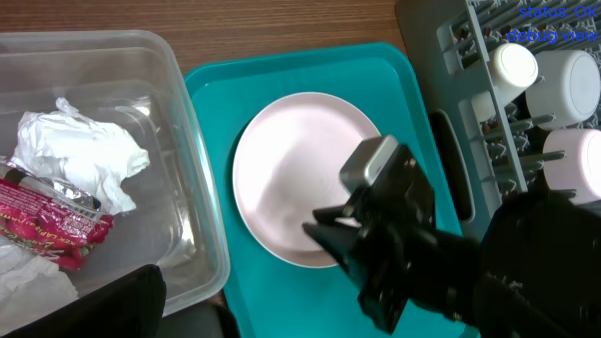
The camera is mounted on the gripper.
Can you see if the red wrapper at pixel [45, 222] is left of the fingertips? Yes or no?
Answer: yes
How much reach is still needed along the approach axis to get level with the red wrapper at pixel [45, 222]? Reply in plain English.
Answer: The fingertips would come level with the red wrapper at pixel [45, 222] after a forward move of 11.6 cm.
